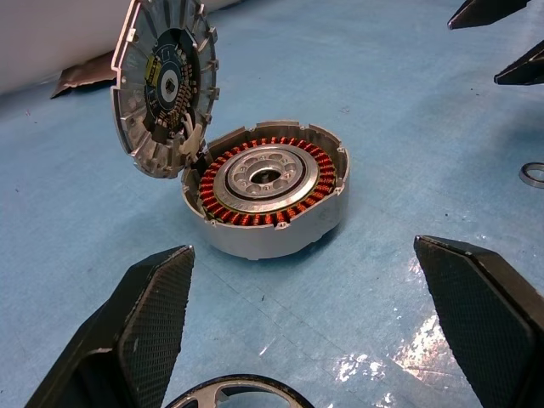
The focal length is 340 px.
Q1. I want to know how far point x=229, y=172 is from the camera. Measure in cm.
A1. roughly 20.6 centimeters

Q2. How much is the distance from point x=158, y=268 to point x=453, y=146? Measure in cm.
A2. roughly 24.1 centimeters

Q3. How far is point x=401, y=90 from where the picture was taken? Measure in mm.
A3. roughly 308 millimeters

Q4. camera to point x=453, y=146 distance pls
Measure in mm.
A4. roughly 249 millimeters

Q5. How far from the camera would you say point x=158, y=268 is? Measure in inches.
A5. roughly 3.1 inches

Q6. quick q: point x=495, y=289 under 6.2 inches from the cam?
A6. yes

